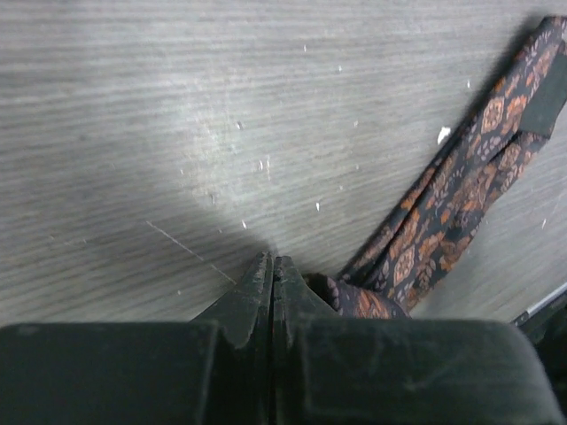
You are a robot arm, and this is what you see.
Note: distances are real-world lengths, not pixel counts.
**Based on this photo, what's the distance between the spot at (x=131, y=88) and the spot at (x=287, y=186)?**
It's about 6.5 cm.

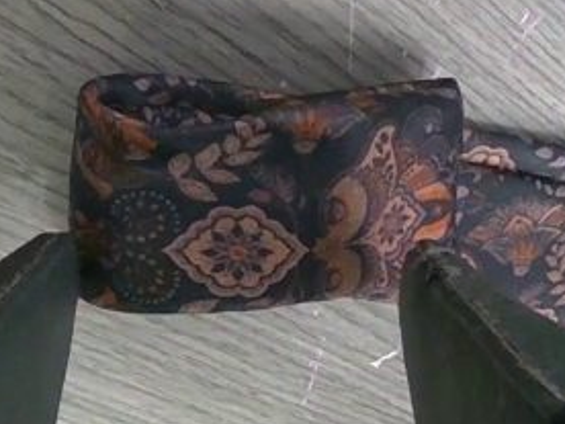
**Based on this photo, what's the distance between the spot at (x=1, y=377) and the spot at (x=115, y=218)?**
It's about 4.0 cm.

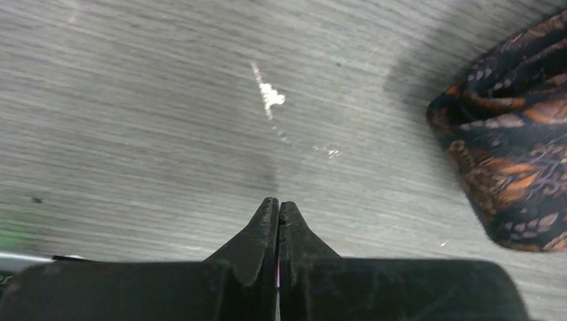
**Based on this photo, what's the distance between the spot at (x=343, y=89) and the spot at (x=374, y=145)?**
It's about 3.1 cm.

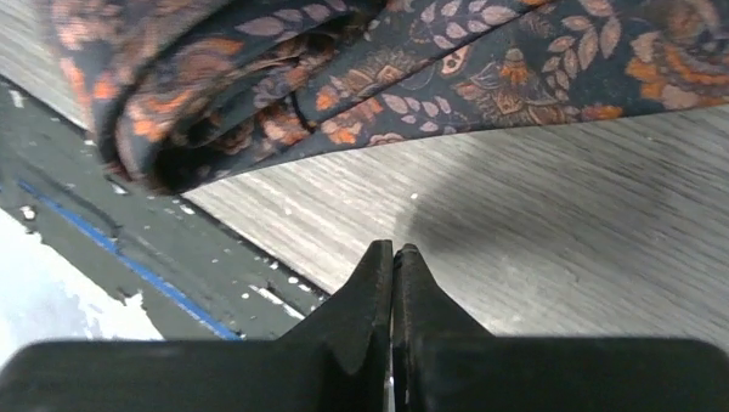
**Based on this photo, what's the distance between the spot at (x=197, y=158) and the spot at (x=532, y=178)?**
It's about 8.8 cm.

